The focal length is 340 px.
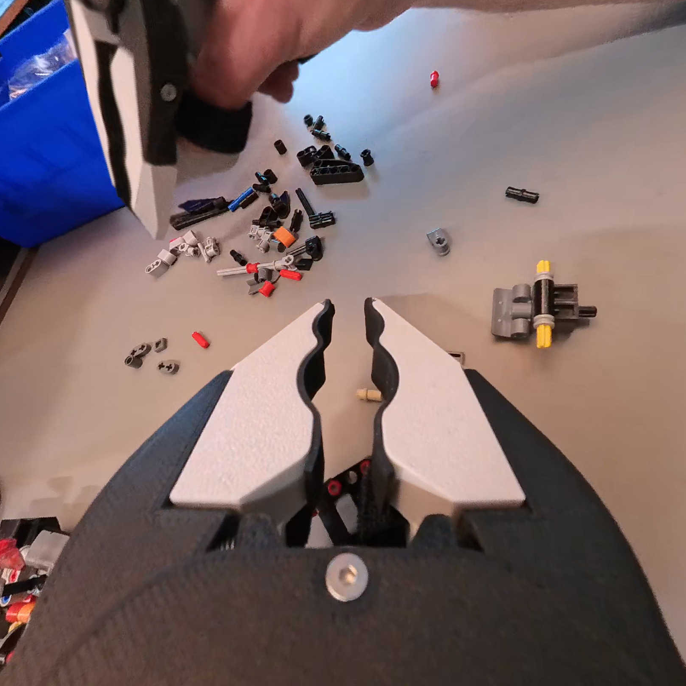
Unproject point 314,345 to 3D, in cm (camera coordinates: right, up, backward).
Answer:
(-0.8, -0.1, -10.3)

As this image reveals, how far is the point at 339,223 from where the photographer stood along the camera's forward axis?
0.22 meters

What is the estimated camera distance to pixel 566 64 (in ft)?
0.66

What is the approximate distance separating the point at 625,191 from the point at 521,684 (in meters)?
0.20

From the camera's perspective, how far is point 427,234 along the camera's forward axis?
0.19 meters

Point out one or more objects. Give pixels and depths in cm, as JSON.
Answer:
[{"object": "bin", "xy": [25, 168], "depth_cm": 28.9}, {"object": "grey connector", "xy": [439, 240], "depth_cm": 18.1}, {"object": "grey table", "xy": [604, 151], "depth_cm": 17.0}]

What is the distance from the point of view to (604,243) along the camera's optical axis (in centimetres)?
15.3

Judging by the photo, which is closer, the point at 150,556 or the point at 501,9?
the point at 150,556

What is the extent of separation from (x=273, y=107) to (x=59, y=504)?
344mm

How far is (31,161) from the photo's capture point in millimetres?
284

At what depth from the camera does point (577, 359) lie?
0.14 meters

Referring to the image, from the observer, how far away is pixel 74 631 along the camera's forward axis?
0.159 ft

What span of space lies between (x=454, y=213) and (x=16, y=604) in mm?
294

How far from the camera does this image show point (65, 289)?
1.050 feet

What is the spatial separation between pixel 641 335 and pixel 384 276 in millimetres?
117

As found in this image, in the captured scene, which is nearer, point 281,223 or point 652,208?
point 652,208

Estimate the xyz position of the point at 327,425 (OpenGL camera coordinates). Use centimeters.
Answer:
(-0.7, -4.1, -17.1)

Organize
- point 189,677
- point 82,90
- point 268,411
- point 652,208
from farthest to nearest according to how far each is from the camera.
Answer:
1. point 82,90
2. point 652,208
3. point 268,411
4. point 189,677
